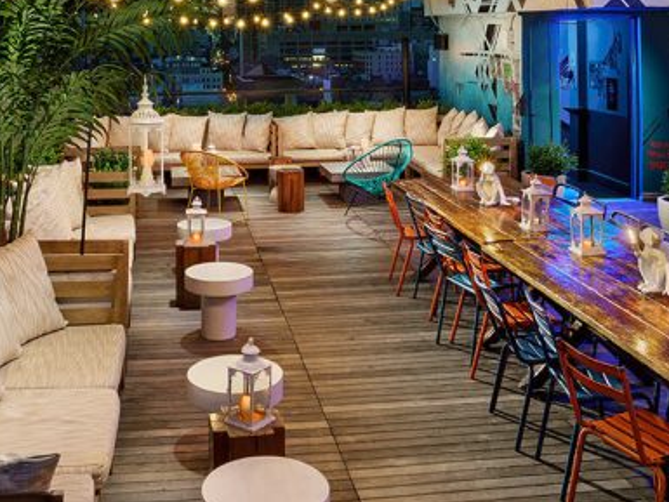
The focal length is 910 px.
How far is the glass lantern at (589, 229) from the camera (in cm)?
540.6
